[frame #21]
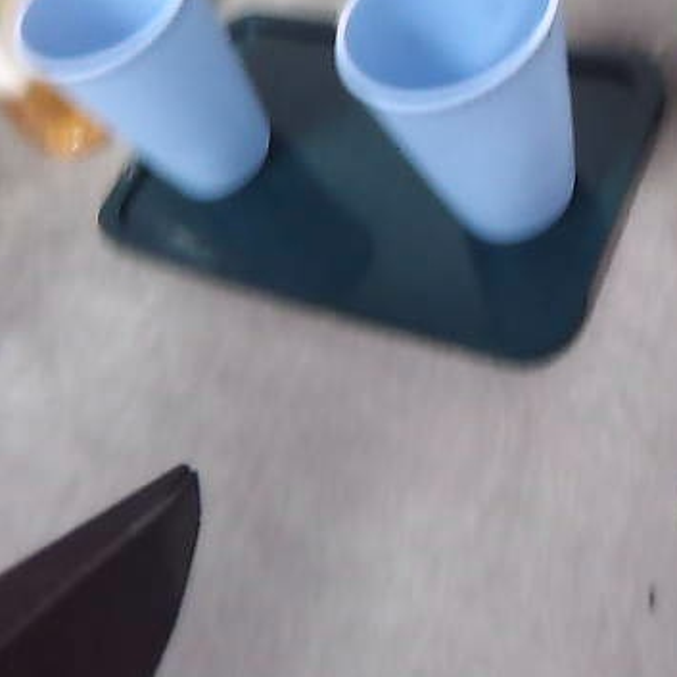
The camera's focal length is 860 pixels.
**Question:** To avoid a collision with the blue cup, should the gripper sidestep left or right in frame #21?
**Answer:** right

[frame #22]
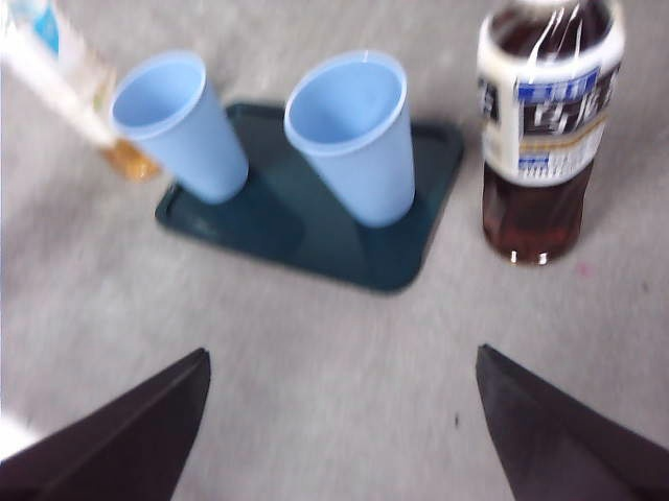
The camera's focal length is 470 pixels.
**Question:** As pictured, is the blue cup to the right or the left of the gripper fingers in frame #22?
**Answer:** left

